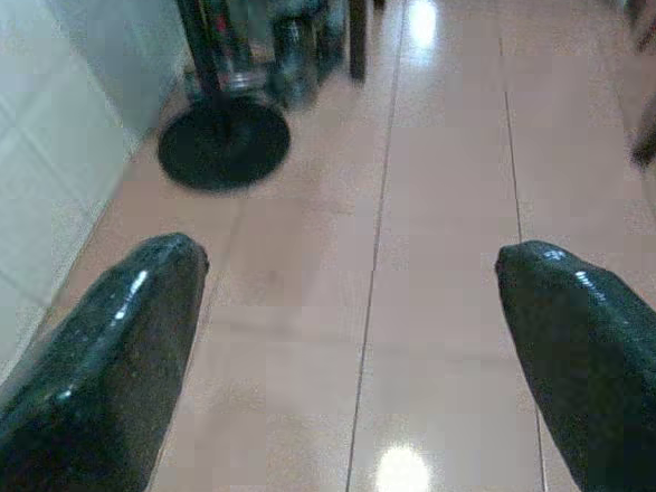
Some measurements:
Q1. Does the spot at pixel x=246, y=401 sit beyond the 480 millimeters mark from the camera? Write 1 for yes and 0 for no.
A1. 1

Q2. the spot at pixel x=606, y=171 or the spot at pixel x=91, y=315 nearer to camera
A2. spot at pixel x=91, y=315

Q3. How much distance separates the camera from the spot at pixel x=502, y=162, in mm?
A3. 1014

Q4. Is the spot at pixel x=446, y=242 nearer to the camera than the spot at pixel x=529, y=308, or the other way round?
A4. spot at pixel x=529, y=308

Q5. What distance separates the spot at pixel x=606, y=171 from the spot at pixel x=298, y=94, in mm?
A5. 718

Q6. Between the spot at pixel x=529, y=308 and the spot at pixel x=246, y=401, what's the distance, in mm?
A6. 733

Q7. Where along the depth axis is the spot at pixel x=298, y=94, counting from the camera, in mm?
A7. 1095

